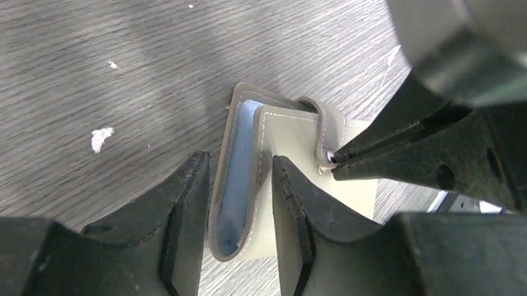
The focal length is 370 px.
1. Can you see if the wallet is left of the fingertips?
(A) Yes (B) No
(B)
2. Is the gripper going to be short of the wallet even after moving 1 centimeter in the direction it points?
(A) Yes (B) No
(A)
